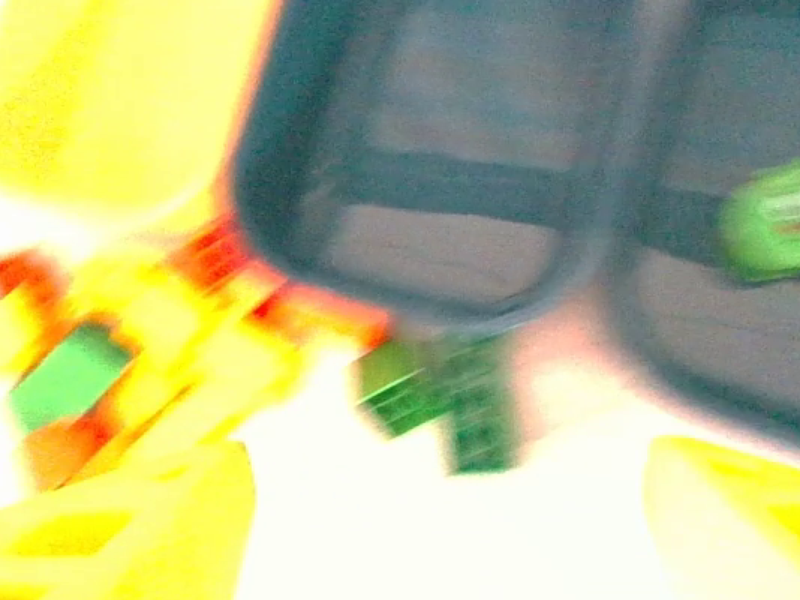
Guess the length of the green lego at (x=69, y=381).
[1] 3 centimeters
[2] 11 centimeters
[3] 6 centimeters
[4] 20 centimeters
3
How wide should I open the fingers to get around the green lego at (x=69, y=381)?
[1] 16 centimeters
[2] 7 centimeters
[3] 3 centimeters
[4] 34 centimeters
3
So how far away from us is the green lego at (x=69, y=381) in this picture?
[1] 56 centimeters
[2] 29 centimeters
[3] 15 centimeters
2
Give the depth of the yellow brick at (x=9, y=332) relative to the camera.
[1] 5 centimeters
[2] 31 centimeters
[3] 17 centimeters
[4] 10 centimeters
2
